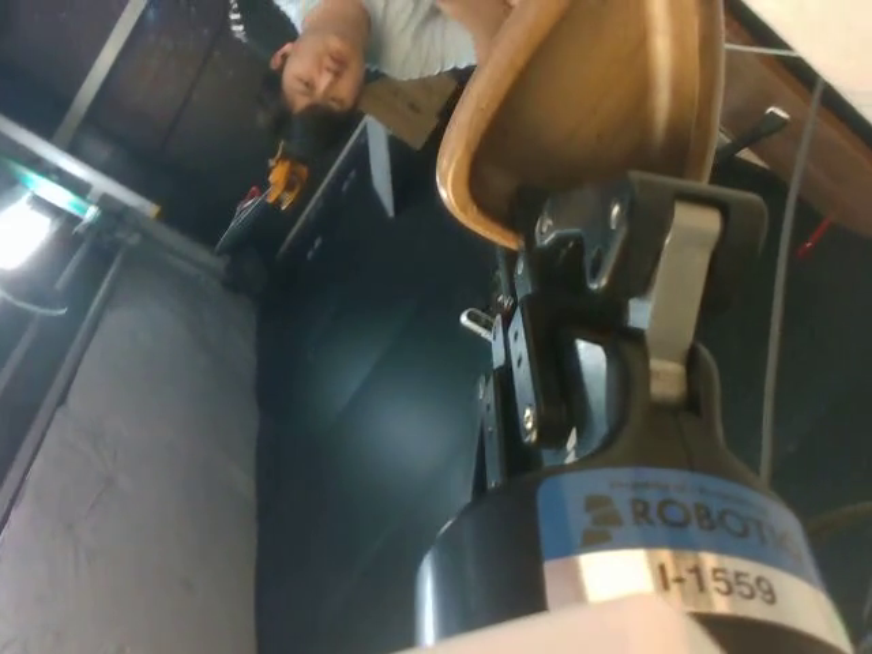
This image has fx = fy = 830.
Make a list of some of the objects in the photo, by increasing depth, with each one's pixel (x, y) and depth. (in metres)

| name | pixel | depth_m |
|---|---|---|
| cardboard box | [412, 111] | 3.188 |
| bright ceiling light | [23, 228] | 3.565 |

